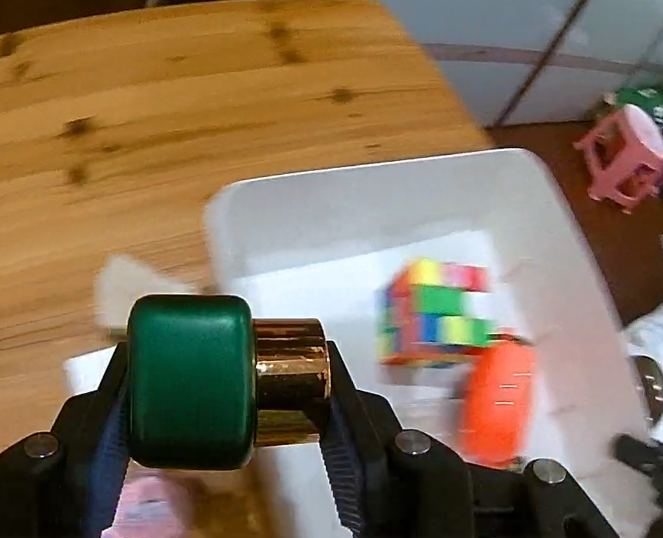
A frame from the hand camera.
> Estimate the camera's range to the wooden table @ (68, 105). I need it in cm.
~32.4 cm
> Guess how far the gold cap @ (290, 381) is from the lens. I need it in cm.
~9.8 cm
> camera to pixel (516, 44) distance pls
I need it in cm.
~114.7 cm
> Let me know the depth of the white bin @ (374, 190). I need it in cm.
~29.2 cm
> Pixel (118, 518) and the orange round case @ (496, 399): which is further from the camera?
the orange round case @ (496, 399)
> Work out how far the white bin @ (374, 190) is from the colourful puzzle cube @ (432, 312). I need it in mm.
~83 mm
